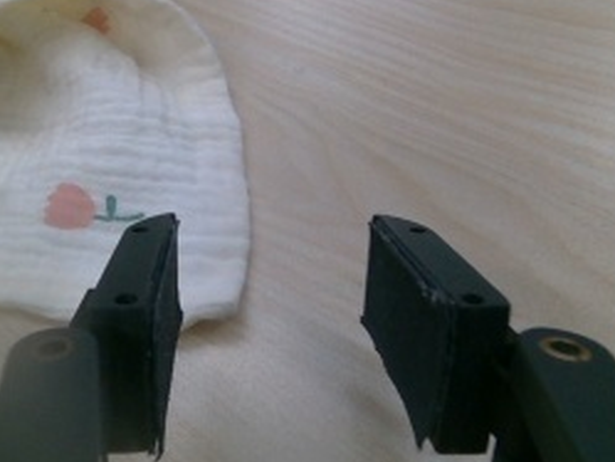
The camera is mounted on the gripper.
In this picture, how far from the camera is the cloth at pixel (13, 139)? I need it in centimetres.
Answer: ~17.2 centimetres
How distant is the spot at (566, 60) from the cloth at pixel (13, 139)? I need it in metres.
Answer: ~0.188 metres
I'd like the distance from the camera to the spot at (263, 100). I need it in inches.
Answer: ~7.2 inches
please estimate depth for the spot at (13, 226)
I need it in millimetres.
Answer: ~152 millimetres
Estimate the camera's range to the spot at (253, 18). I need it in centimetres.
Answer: ~20.8 centimetres
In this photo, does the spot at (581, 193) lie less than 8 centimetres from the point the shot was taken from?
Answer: no
